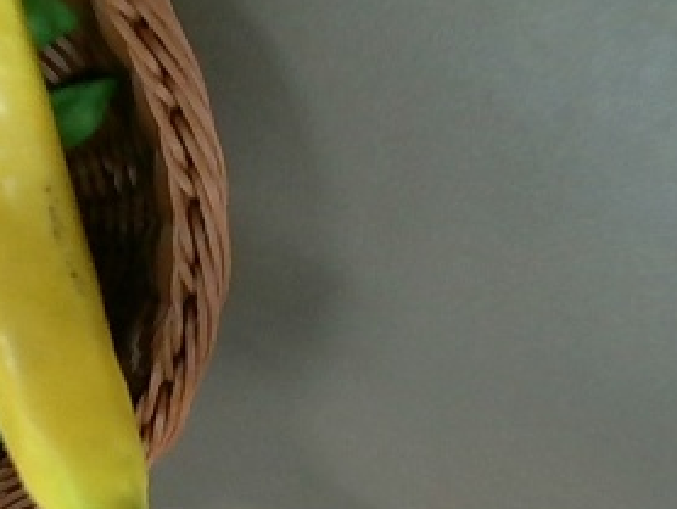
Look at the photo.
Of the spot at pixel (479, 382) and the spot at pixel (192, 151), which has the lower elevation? It's the spot at pixel (479, 382).
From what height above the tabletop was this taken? The camera is at 12.5 inches.
